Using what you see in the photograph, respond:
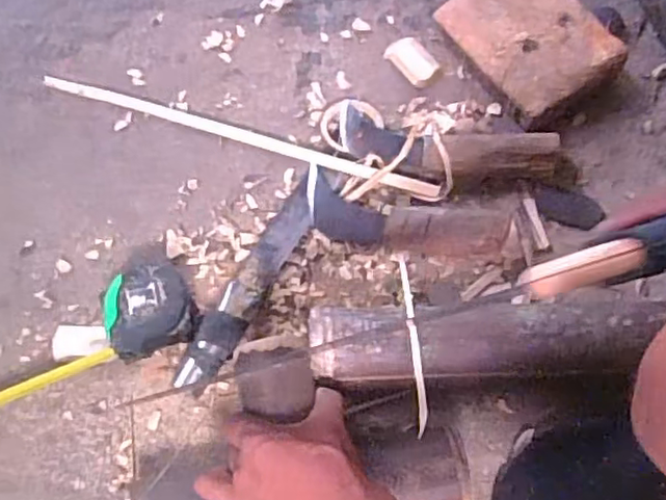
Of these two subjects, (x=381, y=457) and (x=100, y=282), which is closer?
(x=381, y=457)

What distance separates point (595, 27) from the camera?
650mm

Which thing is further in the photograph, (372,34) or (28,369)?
(372,34)

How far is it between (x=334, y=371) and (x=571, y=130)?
14.00 inches

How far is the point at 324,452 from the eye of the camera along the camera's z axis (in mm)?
443

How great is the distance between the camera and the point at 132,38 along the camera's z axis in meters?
0.722

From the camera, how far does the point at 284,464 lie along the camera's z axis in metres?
0.444

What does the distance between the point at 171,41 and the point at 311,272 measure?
30.4 centimetres

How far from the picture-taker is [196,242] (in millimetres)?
645

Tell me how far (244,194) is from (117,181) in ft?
0.431

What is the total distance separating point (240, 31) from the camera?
0.727 meters

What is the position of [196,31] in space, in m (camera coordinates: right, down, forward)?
(-0.147, -0.233, 0.725)

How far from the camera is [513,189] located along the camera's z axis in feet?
2.125

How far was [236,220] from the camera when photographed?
65.1 centimetres

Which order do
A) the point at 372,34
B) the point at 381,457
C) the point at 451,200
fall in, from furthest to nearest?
the point at 372,34 → the point at 451,200 → the point at 381,457

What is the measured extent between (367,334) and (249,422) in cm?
12.1

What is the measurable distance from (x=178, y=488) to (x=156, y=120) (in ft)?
1.225

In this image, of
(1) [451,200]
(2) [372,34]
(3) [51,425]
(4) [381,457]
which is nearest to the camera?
(4) [381,457]

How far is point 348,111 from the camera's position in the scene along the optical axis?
679mm

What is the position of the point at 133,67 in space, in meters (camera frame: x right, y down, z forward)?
(-0.211, -0.192, 0.710)

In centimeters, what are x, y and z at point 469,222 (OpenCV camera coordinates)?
(12.4, -2.3, 59.4)

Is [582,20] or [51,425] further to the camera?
[582,20]

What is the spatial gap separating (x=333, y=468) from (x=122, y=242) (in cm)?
33.7
